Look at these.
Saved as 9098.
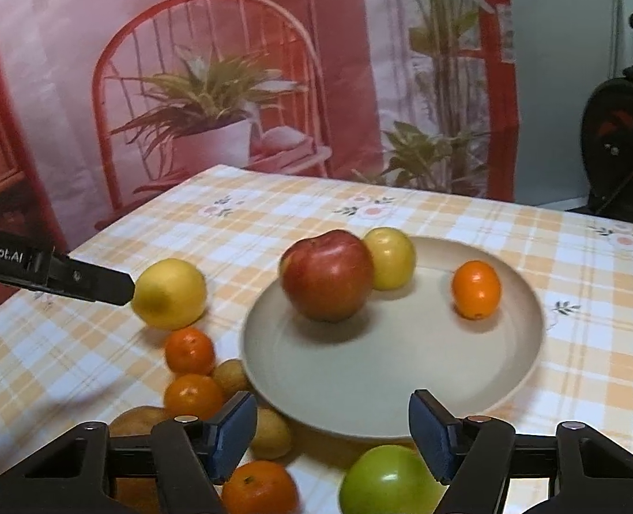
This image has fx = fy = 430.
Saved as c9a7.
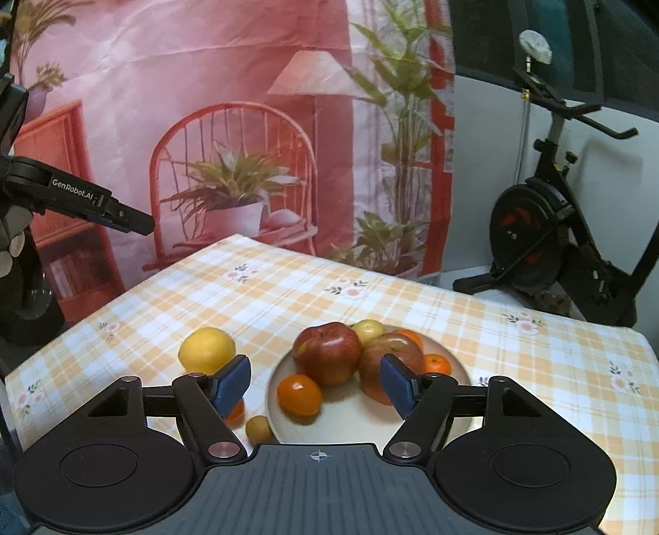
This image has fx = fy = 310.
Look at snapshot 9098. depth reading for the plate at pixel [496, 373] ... 0.235 metres.
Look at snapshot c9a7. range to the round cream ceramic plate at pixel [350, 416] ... 0.268 metres.
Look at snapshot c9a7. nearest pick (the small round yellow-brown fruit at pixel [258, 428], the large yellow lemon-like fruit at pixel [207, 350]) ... The small round yellow-brown fruit.
